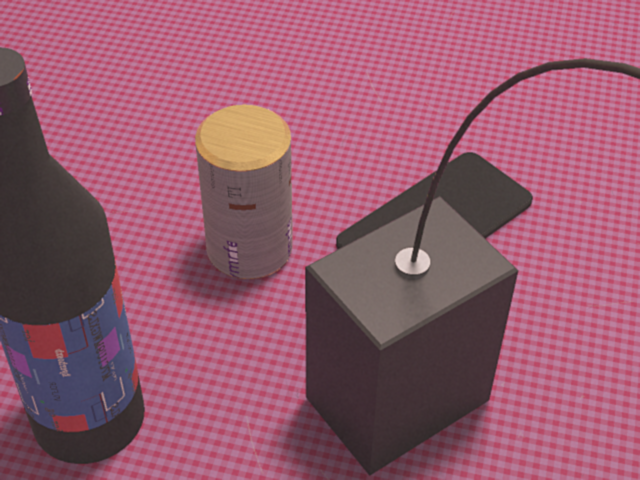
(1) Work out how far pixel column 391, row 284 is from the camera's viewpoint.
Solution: 0.630 metres
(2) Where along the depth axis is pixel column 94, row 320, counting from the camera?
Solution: 0.615 metres
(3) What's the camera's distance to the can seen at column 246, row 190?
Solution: 0.741 metres
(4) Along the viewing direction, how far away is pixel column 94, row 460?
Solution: 0.710 metres
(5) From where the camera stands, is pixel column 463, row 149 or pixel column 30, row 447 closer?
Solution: pixel column 30, row 447
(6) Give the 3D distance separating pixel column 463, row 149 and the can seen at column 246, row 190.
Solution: 0.246 metres
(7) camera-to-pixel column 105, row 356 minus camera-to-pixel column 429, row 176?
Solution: -0.236 metres
